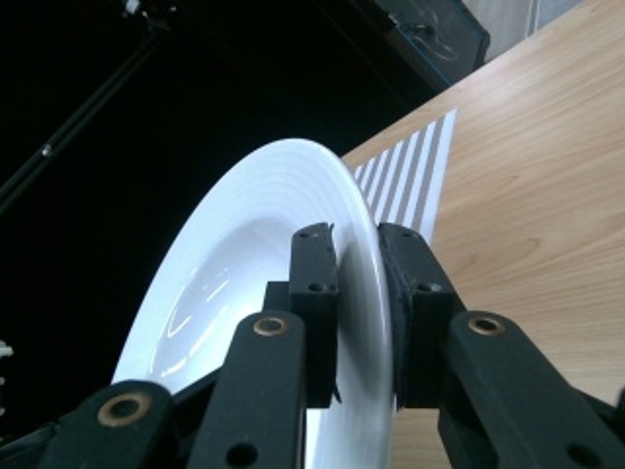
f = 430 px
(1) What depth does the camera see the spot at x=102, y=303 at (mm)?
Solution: Close to 1127 mm.
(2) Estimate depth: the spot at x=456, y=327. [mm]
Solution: It's 70 mm away.
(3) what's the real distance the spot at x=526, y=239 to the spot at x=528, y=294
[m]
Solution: About 0.040 m.
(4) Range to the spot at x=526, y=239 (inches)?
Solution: Depth: 10.0 in.
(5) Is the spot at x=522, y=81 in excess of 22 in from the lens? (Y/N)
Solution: N
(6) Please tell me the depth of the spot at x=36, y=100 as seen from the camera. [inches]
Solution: Looks like 43.9 in.
